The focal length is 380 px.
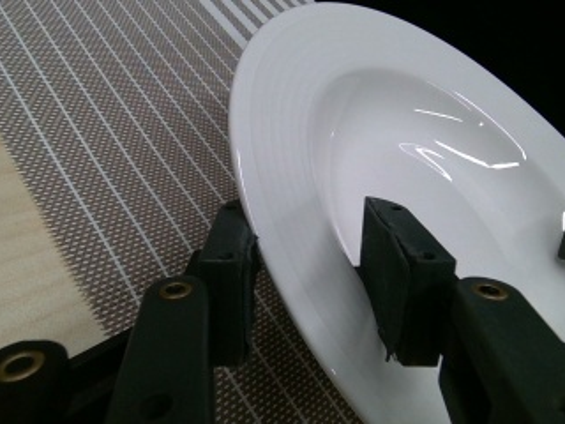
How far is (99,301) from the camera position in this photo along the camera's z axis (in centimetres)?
11.8

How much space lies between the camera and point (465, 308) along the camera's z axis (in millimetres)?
66

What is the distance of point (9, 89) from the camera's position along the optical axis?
15.1 centimetres

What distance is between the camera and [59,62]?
0.566ft

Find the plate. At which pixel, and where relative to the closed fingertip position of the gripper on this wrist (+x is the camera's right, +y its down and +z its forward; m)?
(435, 133), offset (0.071, -0.048, 0.086)

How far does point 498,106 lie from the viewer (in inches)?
8.15

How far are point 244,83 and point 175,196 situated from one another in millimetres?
63

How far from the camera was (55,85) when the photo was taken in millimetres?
163

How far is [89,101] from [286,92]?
0.309 ft

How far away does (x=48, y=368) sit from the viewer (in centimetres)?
5.6

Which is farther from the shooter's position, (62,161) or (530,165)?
(530,165)

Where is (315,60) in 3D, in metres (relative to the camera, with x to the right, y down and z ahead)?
(0.013, -0.061, 0.155)

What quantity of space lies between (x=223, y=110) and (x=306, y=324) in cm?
15.0

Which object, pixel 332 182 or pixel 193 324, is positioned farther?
pixel 332 182

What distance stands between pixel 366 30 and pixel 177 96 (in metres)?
0.10

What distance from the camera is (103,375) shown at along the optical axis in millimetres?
64

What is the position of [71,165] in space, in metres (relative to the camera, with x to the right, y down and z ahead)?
(-0.079, -0.018, 0.143)

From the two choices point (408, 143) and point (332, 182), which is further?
point (408, 143)
